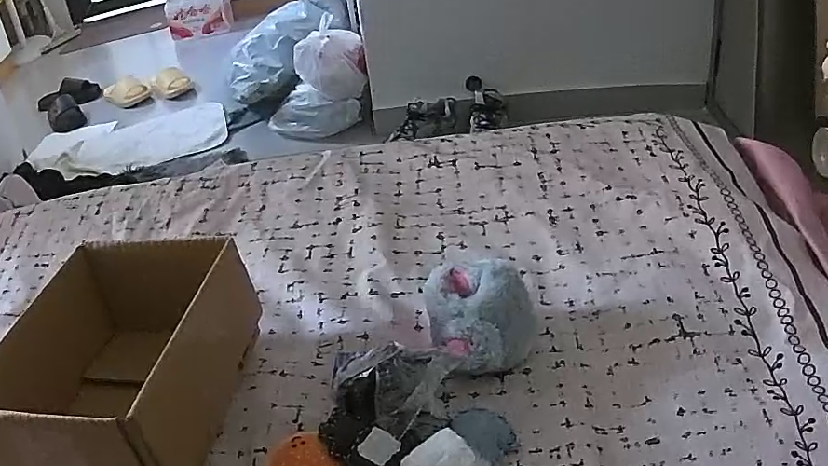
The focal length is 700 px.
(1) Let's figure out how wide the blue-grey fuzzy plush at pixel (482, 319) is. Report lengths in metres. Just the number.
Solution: 0.080
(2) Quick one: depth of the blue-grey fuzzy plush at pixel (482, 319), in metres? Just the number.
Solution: 0.485
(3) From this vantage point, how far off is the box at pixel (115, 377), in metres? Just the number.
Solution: 0.552
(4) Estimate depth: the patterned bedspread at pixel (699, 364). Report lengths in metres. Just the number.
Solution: 0.482
